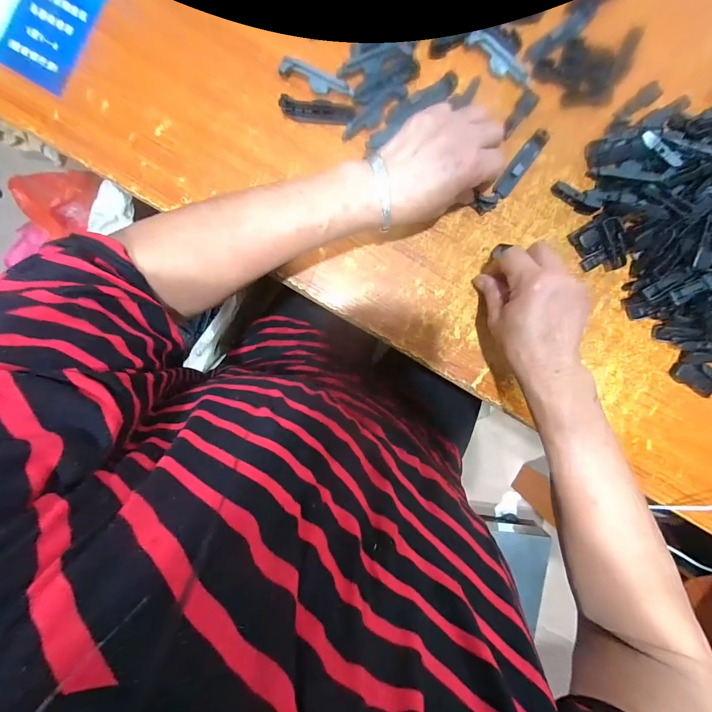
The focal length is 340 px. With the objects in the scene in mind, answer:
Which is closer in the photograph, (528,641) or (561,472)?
(528,641)

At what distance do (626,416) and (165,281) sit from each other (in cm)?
47.0

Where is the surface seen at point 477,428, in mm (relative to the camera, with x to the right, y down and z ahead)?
(364, 217, 1020)

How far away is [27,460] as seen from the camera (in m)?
0.126

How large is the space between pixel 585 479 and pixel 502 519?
85.6 cm

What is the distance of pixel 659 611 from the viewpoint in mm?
234

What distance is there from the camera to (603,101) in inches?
13.91

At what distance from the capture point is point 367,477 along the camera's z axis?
0.228 metres

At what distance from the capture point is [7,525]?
0.358 ft

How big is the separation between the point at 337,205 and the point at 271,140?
5.83 inches

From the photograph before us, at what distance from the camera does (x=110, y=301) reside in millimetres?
208

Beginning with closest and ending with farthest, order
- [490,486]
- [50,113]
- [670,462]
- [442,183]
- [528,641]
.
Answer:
[528,641], [442,183], [50,113], [670,462], [490,486]

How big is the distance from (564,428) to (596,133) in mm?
311

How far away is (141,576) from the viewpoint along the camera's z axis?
12.0cm

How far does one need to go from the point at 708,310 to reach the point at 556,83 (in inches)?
10.82

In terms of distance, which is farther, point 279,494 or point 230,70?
point 230,70

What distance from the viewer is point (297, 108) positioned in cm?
34.0

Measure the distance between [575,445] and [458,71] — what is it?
37.6 cm

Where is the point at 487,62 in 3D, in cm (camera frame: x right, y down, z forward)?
(13.3, -29.7, 34.4)

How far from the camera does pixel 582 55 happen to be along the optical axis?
1.142 feet

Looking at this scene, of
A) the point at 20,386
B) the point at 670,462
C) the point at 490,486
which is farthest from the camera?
the point at 490,486

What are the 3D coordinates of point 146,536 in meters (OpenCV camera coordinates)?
(-0.080, 0.069, 0.130)
